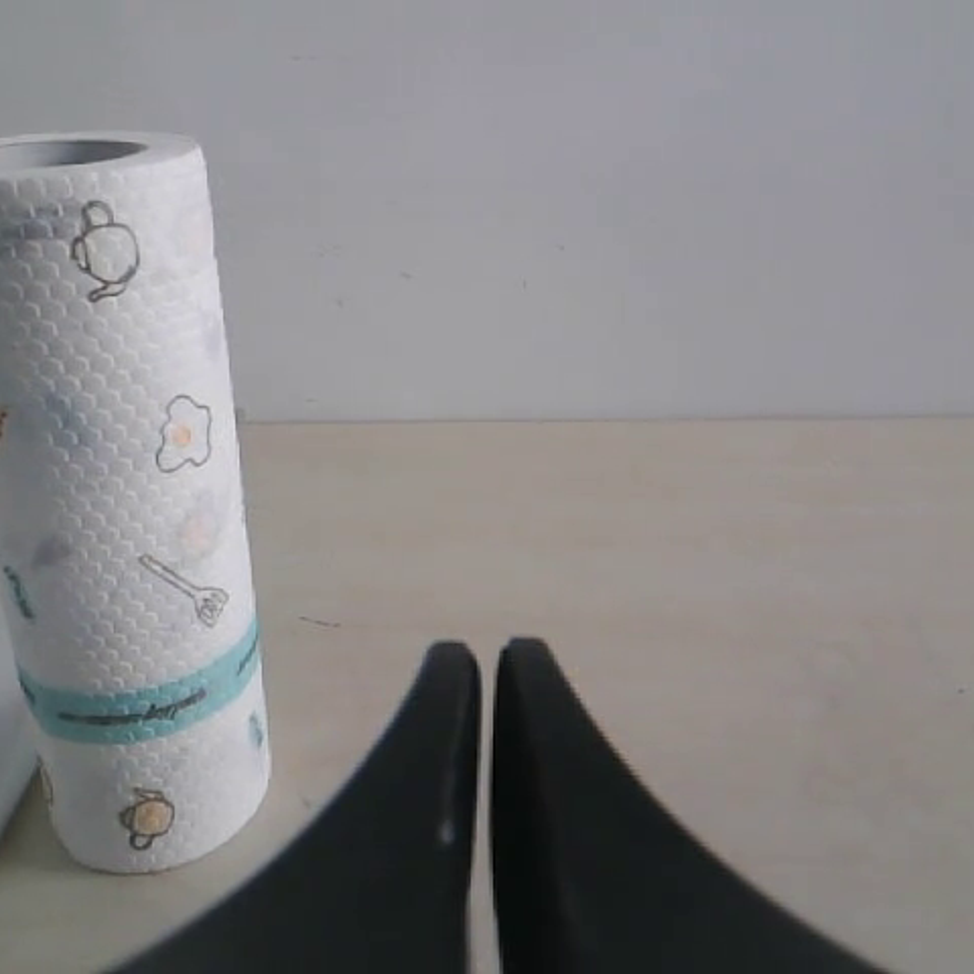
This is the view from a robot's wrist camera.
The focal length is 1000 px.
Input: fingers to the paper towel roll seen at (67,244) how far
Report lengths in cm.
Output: 20.9 centimeters
